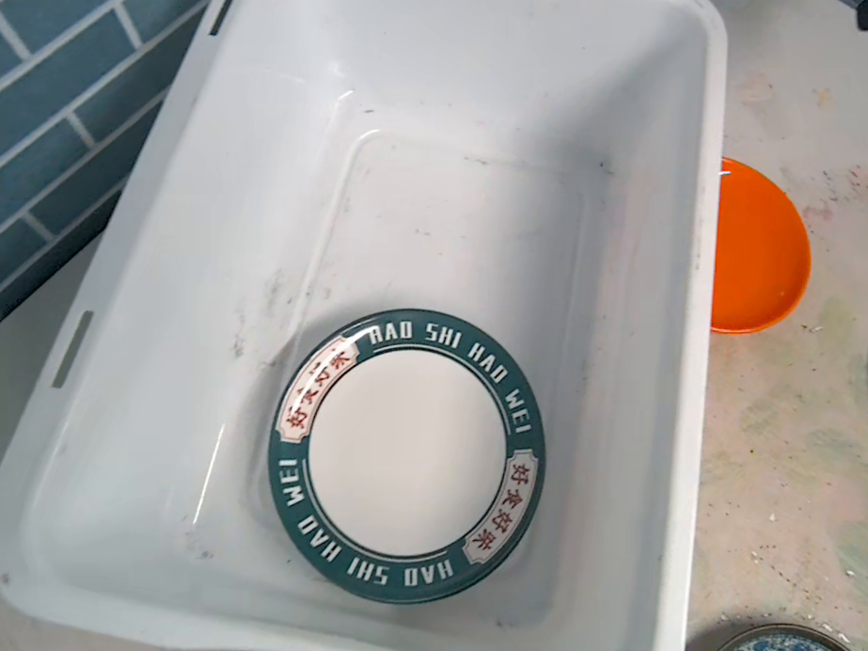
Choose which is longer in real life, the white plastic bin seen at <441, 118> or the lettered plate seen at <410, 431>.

the white plastic bin

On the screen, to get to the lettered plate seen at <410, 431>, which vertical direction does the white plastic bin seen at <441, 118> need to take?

down

